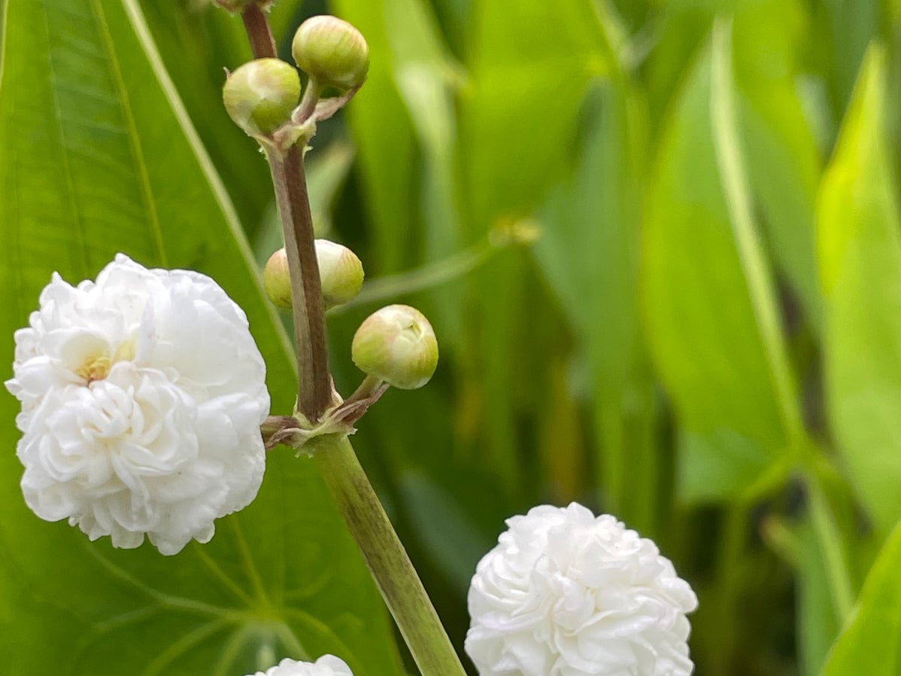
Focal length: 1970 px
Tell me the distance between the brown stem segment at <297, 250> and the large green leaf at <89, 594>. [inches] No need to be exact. 4 inches
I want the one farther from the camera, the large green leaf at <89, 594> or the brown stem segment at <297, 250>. the large green leaf
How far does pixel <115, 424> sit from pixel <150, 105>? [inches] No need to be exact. 3 inches
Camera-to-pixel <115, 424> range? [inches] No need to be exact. 9 inches
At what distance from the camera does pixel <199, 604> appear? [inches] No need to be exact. 12 inches
